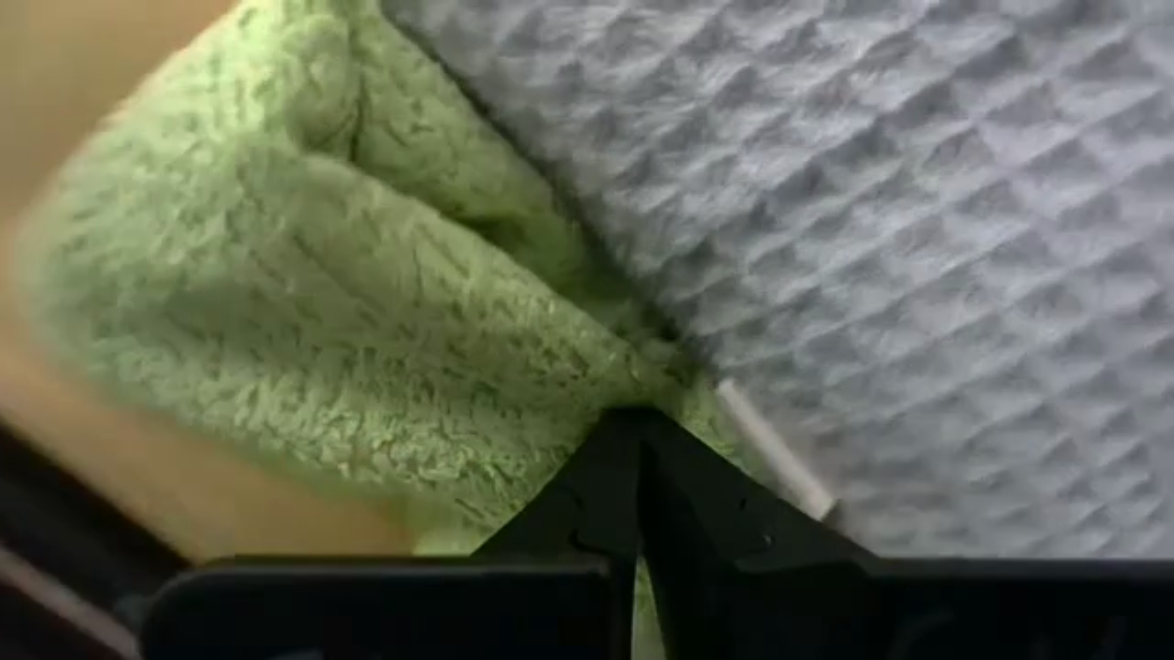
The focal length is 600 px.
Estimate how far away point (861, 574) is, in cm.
3.7
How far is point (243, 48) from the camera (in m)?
0.082
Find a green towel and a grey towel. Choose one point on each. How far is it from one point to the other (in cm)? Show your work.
Green towel: pixel (314, 312), depth ≈ 9.4 cm
Grey towel: pixel (881, 204), depth ≈ 8.6 cm
Offset in the image plane ≈ 8.7 cm
Depth offset = 9.4 − 8.6 = 0.8 cm
Total distance = √(offset in the image plane² + depth offset²) = √(8.7² + 0.8²) = 8.7 cm
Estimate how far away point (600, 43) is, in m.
0.085
